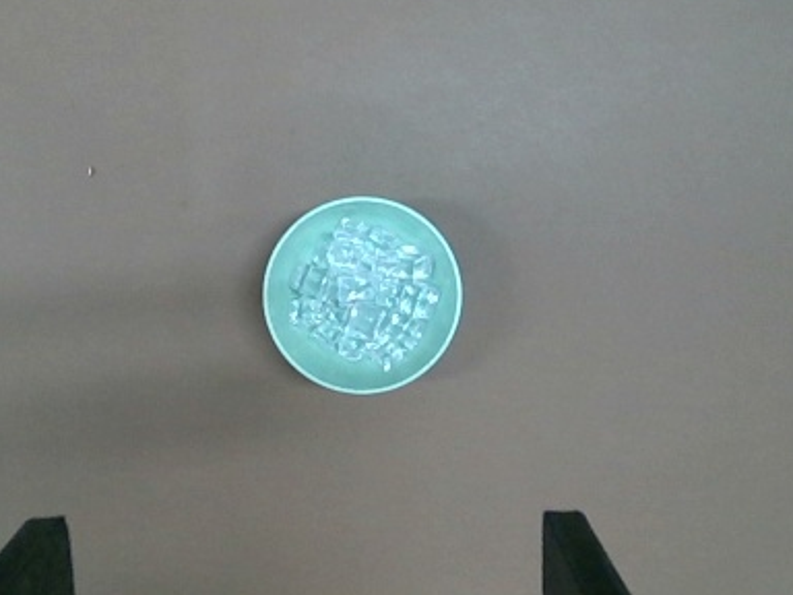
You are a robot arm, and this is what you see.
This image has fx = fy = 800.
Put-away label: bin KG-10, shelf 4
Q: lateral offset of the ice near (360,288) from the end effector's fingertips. right: 1.5 centimetres
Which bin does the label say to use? Bin KG-10
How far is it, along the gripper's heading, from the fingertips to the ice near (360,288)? roughly 40.6 centimetres
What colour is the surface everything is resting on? It is a greyish brown.
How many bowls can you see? There is one bowl.
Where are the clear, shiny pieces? In the round bowl
